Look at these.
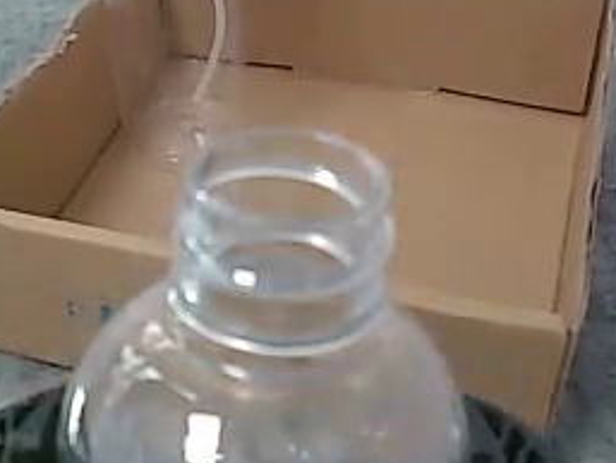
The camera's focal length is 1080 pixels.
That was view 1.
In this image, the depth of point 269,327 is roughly eleven centimetres.
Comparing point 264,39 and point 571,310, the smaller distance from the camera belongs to point 571,310.
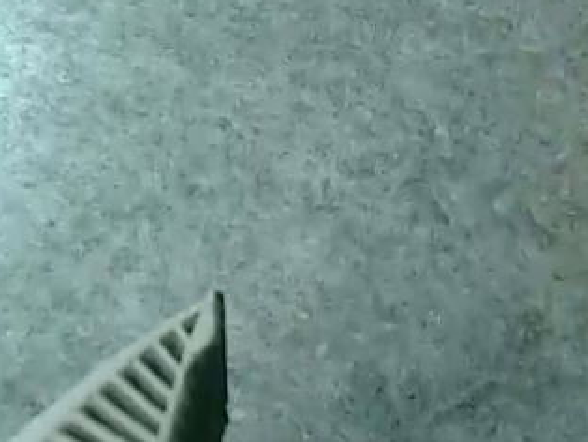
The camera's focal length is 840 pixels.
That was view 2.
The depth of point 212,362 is twelve centimetres.
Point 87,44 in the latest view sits twenty-six centimetres from the camera.
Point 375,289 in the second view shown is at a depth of twenty-five centimetres.
